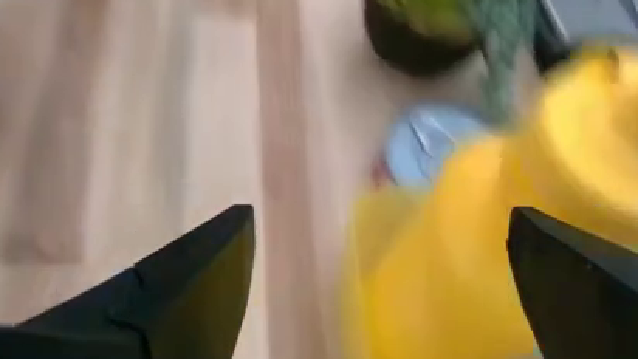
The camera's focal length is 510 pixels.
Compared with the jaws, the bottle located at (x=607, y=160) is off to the right.
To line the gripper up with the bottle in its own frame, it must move 1.0 cm up.
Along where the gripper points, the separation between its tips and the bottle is 1.5 cm.
